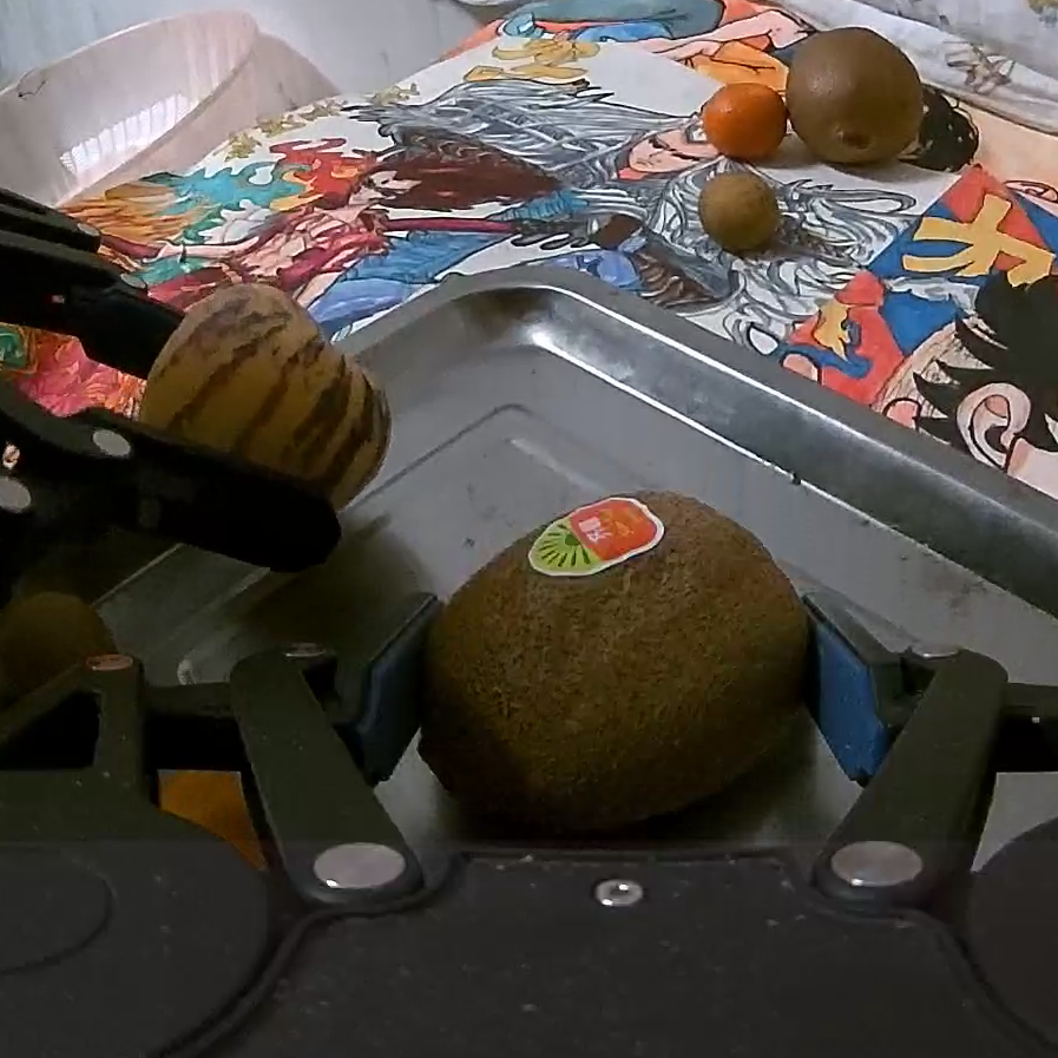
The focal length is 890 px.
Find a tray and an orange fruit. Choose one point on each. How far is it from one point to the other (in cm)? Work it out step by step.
Tray: at (540, 392), depth ≈ 23.8 cm
Orange fruit: at (743, 120), depth ≈ 33.1 cm
Offset across the image ≈ 12.7 cm
Depth offset = 33.1 - 23.8 = 9.3 cm
Total distance = √(offset across the image² + depth offset²) = √(12.7² + 9.3²) = 15.7 cm
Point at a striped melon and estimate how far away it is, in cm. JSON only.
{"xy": [253, 381], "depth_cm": 15.7}
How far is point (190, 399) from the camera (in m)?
0.154
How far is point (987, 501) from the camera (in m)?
0.185
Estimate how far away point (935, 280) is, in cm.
26.9
